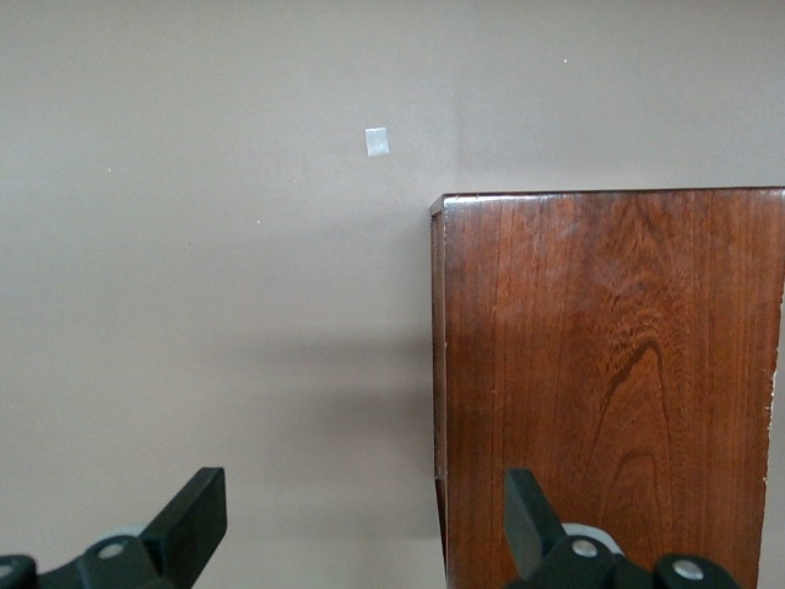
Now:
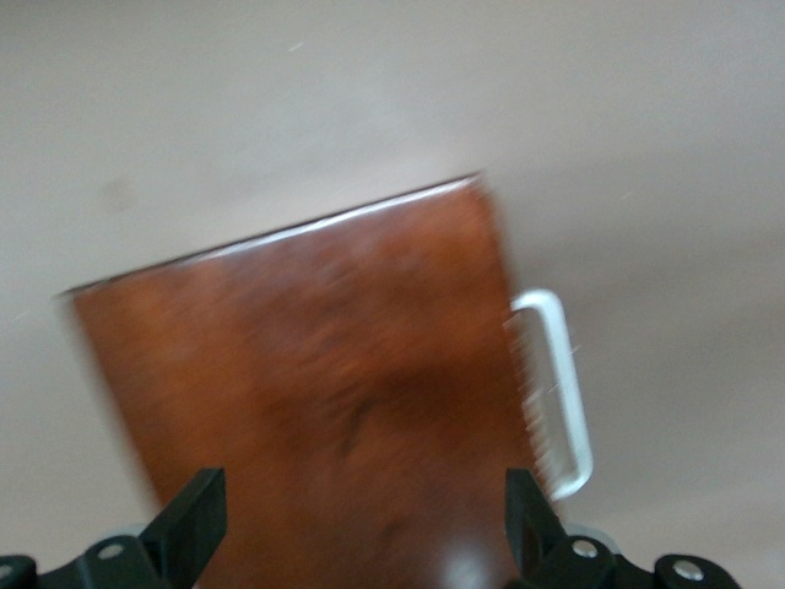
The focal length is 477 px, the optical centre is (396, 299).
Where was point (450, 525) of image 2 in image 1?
[676, 465]
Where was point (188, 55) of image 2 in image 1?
[475, 41]
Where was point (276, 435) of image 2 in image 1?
[569, 352]
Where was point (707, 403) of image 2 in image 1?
out of view
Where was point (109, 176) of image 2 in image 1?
[375, 121]
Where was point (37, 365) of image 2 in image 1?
[252, 267]
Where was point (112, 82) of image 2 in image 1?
[405, 46]
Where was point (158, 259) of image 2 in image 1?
[392, 202]
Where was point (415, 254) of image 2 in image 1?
[726, 235]
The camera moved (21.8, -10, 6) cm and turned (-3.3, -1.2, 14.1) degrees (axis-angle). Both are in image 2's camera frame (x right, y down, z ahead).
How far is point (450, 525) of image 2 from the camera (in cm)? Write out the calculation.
Same point in image 1: (676, 465)
Lens distortion: small
Corrected for the turn = (676, 465) rotated by (3.3, 1.2, -14.1) degrees = (714, 363)
Shift in x = 714 - 450 = 264 px
Pixels from centre = 714 - 396 = 318 px
Depth = (focal length * move right - pixels from centre * move ahead) / shift = (477 * 21.8 - 318 * 6) / 264 = (10398.6 - 1908) / 264 = 8490.6 / 264 = 32.2 cm
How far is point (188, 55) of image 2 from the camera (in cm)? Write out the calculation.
Same point in image 1: (475, 41)
Lens distortion: small
Corrected for the turn = (475, 41) rotated by (3.3, 1.2, -14.1) degrees = (417, -9)
Shift in x = 417 - 188 = 229 px
Pixels from centre = 417 - 396 = 21 px
Depth = (focal length * move right - pixels from centre * move ahead) / shift = (477 * 21.8 - 21 * 6) / 229 = (10398.6 - 126) / 229 = 10272.6 / 229 = 44.9 cm
